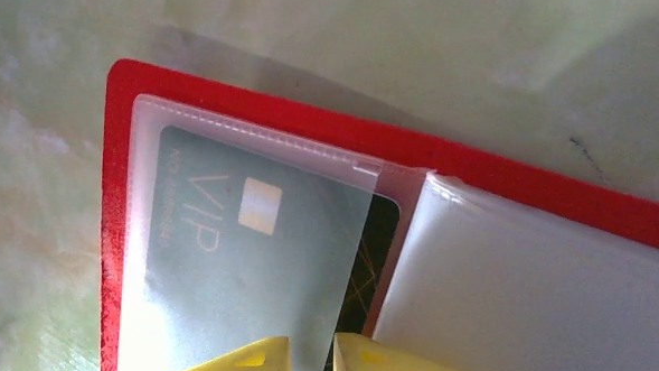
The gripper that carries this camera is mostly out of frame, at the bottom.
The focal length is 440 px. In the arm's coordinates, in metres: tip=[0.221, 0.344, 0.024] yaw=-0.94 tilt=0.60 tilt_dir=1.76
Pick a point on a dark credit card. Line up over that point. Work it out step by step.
Dark credit card: at (236, 253)
Going straight down, the gripper lands at: (318, 351)
Gap right in the picture ≈ -0.019 m
Gap up in the picture ≈ 0.020 m
Picture right, in the arm's axes = (cos(yaw), sin(yaw)) = (cos(-0.94), sin(-0.94)) = (0.590, -0.808)
Picture up, in the arm's axes = (-sin(yaw), cos(yaw)) = (0.808, 0.590)
Move = gap right × picture right + gap up × picture up = -0.019 × (0.590, -0.808) + 0.020 × (0.808, 0.590) = (0.005, 0.027) m
Goal = tip + move = (0.221, 0.344) + (0.005, 0.027) = (0.226, 0.371) m
Distance to move = √(0.005² + 0.027²) = 0.027 m
Lined up before moving (within 0.02 m)? 0.027 ≥ 0.02, so no
